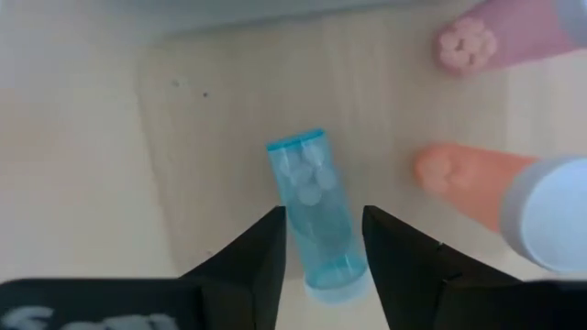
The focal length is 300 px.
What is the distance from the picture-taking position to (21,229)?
0.129 meters

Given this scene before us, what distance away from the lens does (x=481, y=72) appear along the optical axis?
4.64 inches

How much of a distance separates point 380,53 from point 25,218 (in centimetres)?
16.6

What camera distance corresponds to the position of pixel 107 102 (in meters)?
0.120

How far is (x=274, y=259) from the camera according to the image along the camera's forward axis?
7.8 centimetres

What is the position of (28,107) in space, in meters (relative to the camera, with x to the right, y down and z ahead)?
(-0.109, -0.024, 0.120)

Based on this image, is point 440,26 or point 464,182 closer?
point 464,182

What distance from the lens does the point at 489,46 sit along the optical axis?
0.348 feet

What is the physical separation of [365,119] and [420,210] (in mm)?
47

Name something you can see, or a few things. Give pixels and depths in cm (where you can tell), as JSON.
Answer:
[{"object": "pink bottle", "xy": [514, 33]}, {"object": "slim teal bottle", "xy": [312, 211], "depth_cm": 11.7}, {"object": "orange white-capped bottle", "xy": [477, 187], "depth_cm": 8.2}]

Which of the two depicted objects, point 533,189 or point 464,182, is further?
point 464,182

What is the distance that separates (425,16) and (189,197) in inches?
4.74

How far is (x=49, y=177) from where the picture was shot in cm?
12.5

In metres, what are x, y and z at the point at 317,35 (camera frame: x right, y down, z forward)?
(0.009, -0.051, 0.116)

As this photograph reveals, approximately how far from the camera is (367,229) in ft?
0.327

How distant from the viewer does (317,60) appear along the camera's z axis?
0.385 feet

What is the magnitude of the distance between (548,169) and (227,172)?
10.4 centimetres
